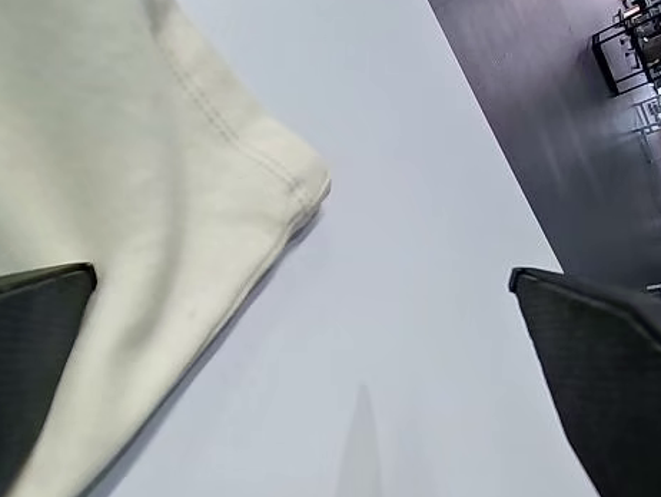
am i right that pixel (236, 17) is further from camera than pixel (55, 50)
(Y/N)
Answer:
Y
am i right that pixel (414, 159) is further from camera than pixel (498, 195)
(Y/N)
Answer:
N
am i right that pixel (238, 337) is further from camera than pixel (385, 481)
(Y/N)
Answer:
N
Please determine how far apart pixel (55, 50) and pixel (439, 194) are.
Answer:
17.1 cm
